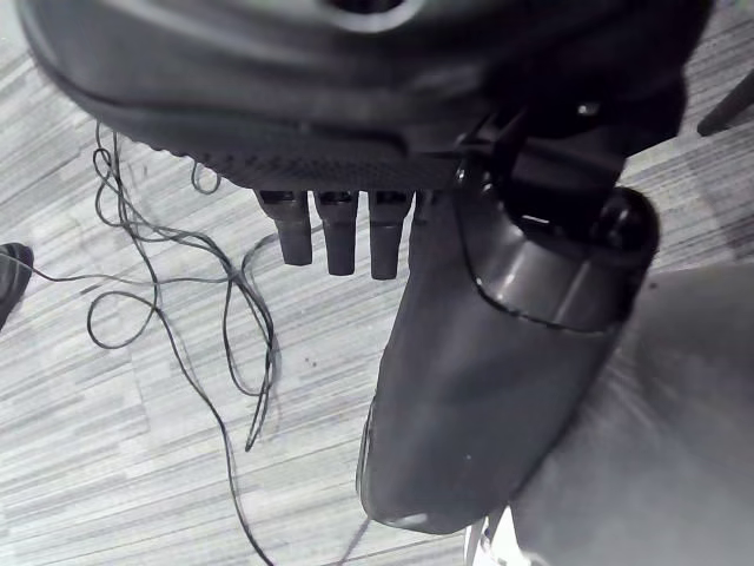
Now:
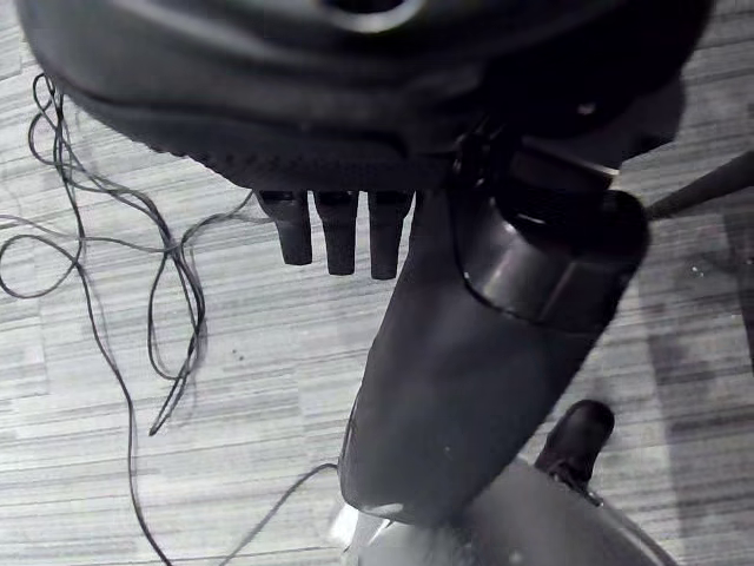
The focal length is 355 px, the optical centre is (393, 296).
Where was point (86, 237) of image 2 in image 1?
[160, 282]
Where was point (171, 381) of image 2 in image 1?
[255, 398]
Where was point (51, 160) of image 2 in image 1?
[118, 223]
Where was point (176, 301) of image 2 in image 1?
[246, 323]
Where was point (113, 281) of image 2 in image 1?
[189, 316]
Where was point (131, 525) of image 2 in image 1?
[242, 544]
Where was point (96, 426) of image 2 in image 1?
[196, 453]
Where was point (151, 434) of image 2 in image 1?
[246, 452]
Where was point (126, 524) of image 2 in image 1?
[237, 543]
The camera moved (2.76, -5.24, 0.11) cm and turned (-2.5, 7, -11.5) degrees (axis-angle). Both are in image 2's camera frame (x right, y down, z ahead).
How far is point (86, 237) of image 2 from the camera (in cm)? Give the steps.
Same point in image 1: (160, 282)
Lens distortion: small
Without the rotation = (160, 282) rotated by (2.5, -7, 11.5) degrees = (101, 209)
Disparity in y = 209 − 237 = -28 px
Pixels from centre = 209 − 296 = -87 px
Depth = (focal length × move down − pixels from centre × move ahead) ÷ disparity = (355 × (-5.24) − (-87) × 0.11) ÷ (-28) = (-1860.2 − (-9.57)) ÷ (-28) = -1850.63 ÷ (-28) = 66.1 cm
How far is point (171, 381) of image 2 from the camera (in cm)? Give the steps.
Same point in image 1: (255, 398)
Lens distortion: small
Without the rotation = (255, 398) rotated by (2.5, -7, 11.5) degrees = (187, 352)
Disparity in y = 352 − 381 = -29 px
Pixels from centre = 352 − 296 = 56 px
Depth = (focal length × move down − pixels from centre × move ahead) ÷ disparity = (355 × (-5.24) − 56 × 0.11) ÷ (-29) = (-1860.2 − 6.16) ÷ (-29) = -1866.36 ÷ (-29) = 64.4 cm
